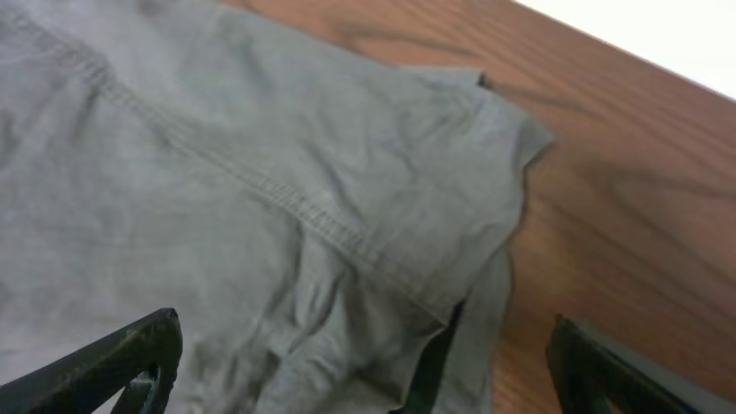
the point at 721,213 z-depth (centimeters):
21.9
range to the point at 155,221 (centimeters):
22.4
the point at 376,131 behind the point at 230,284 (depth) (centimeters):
3.7
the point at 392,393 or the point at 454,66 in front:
point at 392,393
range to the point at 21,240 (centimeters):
22.1
